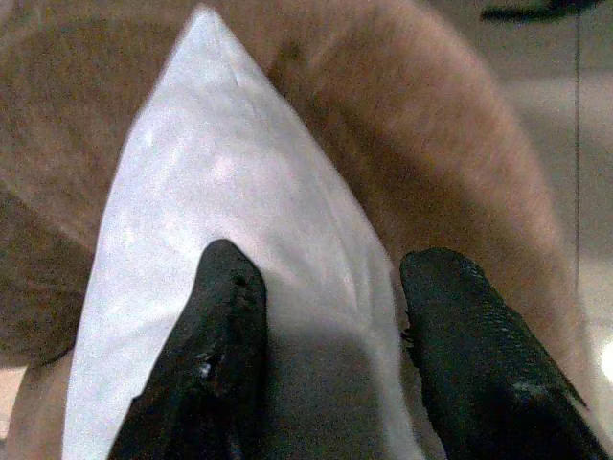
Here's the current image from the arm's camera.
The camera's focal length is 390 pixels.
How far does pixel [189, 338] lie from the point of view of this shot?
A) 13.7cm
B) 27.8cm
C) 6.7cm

C

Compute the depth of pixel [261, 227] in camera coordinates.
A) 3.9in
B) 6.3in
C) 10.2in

A

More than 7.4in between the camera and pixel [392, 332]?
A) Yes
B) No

B

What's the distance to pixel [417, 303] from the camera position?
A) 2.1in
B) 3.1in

B

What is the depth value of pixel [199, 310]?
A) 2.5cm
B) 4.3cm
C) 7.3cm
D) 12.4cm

C

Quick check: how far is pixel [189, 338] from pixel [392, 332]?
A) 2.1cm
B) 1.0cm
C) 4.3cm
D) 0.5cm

C

